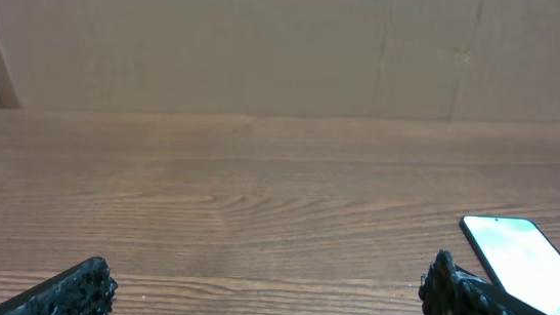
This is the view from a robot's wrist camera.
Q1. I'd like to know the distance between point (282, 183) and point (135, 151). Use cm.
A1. roughly 23.5 cm

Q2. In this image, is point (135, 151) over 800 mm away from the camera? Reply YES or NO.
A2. NO

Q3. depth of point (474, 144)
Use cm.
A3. Somewhere near 54.0 cm.

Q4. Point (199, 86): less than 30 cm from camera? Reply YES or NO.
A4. NO

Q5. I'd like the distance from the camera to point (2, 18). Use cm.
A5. Close to 55.4 cm.

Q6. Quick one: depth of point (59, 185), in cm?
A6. About 41.8 cm from the camera.

